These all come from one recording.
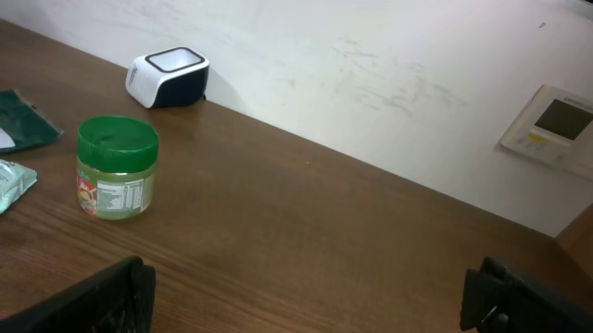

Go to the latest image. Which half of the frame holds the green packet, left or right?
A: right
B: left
B
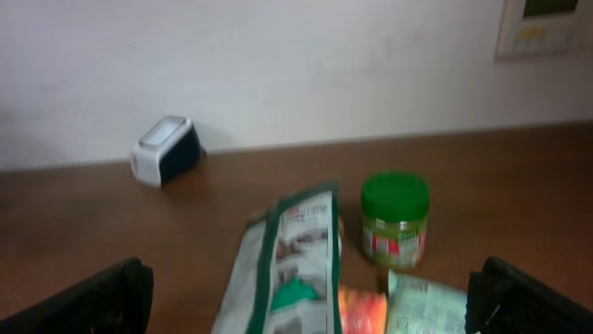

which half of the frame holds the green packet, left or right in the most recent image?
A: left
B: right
B
